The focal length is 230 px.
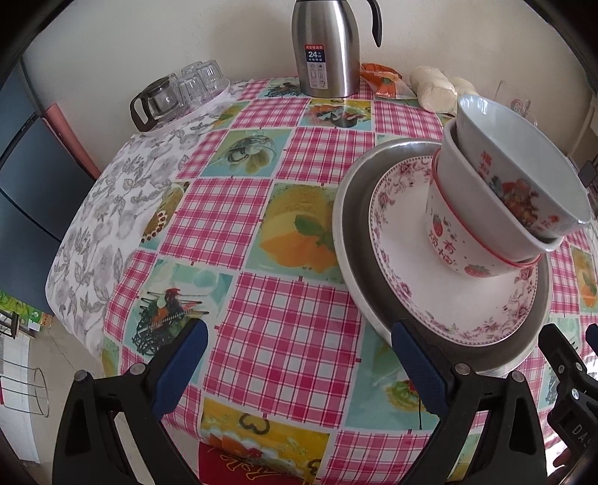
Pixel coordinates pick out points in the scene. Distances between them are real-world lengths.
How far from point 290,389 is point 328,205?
0.188 metres

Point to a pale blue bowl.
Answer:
(520, 164)

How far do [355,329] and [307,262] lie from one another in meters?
0.078

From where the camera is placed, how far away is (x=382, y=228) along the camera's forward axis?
17.6 cm

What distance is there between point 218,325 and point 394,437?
188 mm

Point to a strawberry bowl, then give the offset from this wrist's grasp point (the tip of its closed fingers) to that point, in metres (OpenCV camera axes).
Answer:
[449, 239], offset (0.102, -0.046, 0.000)

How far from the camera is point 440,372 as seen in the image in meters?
0.062

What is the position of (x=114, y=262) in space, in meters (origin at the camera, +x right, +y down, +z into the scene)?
(-0.272, 0.009, 0.258)

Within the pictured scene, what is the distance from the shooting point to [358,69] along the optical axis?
0.330 m

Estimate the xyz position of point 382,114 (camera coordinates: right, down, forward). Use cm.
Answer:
(14.6, -24.6, 32.1)

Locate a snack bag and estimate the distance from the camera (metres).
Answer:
(389, 80), 0.313 metres

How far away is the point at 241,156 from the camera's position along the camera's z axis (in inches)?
12.14

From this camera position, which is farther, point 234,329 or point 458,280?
point 234,329

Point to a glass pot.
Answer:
[157, 101]

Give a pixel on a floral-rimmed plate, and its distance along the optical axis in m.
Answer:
[404, 261], 0.168 m

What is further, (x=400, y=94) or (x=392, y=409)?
(x=400, y=94)

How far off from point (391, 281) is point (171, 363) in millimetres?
133

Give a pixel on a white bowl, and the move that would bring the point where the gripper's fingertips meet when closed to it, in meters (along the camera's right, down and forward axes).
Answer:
[460, 164], offset (0.086, -0.083, -0.039)

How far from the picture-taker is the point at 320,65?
1.000ft

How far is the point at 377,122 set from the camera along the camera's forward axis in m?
0.310

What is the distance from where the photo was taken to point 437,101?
0.949 ft

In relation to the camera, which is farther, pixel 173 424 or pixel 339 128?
pixel 339 128

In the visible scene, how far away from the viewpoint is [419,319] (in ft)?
0.417
